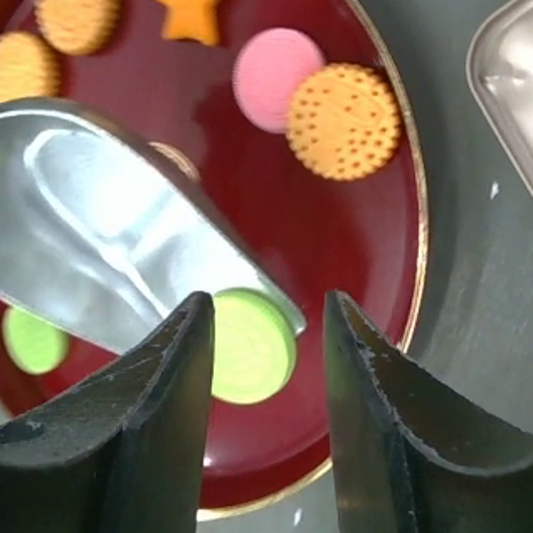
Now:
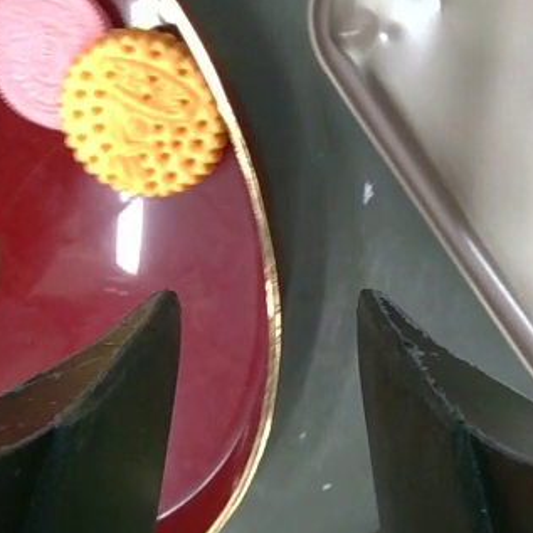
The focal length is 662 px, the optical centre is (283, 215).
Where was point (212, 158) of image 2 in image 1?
[387, 155]
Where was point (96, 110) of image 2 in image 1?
[312, 114]
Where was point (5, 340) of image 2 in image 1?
hidden
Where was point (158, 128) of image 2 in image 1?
[353, 130]
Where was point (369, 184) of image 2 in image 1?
[495, 183]
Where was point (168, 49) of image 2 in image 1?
[368, 77]
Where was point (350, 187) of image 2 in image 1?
[480, 186]
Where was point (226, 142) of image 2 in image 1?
[398, 143]
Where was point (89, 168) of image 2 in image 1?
[299, 155]
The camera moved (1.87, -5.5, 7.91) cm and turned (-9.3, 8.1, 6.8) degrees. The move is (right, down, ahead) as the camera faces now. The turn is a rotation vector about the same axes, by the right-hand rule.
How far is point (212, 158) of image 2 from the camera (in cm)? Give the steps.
In image 1: (387, 155)
Lens distortion: small
With the camera's turn undone = (387, 155) rotated by (9.3, -8.1, -6.8) degrees = (280, 39)
Disparity in y = 39 − 158 = -119 px
Pixels from centre = 39 − 215 = -176 px
Depth = (focal length × move down − pixels from centre × move ahead) ÷ disparity = (662 × (-5.5) − (-176) × 7.91) ÷ (-119) = (-3641 − (-1392.16)) ÷ (-119) = -2248.84 ÷ (-119) = 18.9 cm
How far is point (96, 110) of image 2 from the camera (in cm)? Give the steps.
In image 1: (312, 114)
Lens distortion: small
With the camera's turn undone = (312, 114) rotated by (9.3, -8.1, -6.8) degrees = (198, 2)
Disparity in y = 2 − 110 = -108 px
Pixels from centre = 2 − 215 = -213 px
Depth = (focal length × move down − pixels from centre × move ahead) ÷ disparity = (662 × (-5.5) − (-213) × 7.91) ÷ (-108) = (-3641 − (-1684.83)) ÷ (-108) = -1956.17 ÷ (-108) = 18.1 cm
